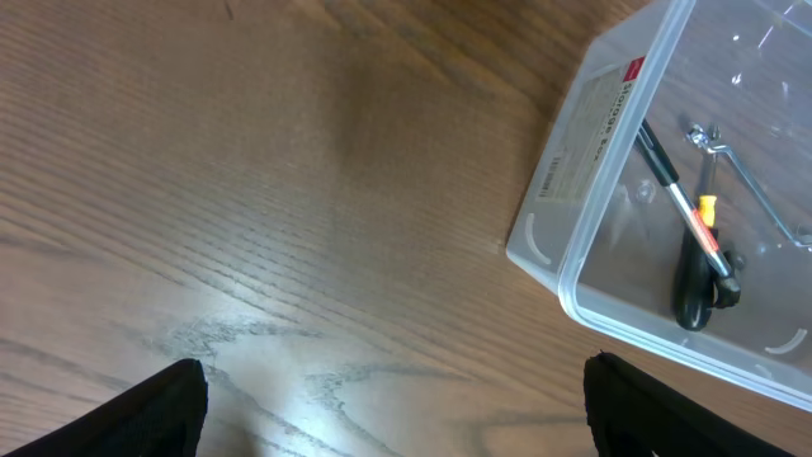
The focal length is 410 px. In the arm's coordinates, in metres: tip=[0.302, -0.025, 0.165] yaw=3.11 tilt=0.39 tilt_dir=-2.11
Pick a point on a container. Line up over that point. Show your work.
Container: at (726, 70)
Going straight down, the gripper lands at: (353, 250)
Offset right in the picture: about 0.270 m
Offset up in the picture: about 0.129 m
Picture right, in the arm's axes = (cos(yaw), sin(yaw)) = (cos(3.11), sin(3.11)) = (-1.000, 0.032)
Picture up, in the arm's axes = (-sin(yaw), cos(yaw)) = (-0.032, -1.000)
Move = offset right * picture right + offset up * picture up = 0.270 * (-1.000, 0.032) + 0.129 * (-0.032, -1.000) = (-0.274, -0.120) m
Target = tip + move = (0.302, -0.025) + (-0.274, -0.120) = (0.028, -0.145) m
Length of the move = sqrt((-0.274)^2 + (-0.120)^2) = 0.299 m
Lined up to begin with (within 0.02 m)? 0.299 >= 0.02, so no
